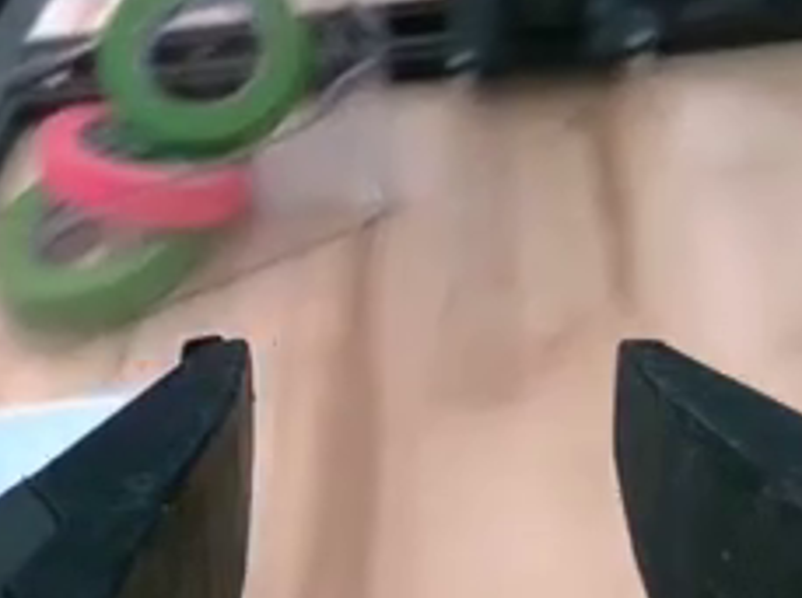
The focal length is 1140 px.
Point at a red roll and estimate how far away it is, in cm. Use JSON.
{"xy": [131, 190], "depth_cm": 60.4}
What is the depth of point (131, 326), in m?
0.615
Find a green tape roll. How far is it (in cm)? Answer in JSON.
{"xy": [225, 124], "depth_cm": 63.1}
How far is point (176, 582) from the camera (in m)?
0.074
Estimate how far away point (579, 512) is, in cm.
47.3
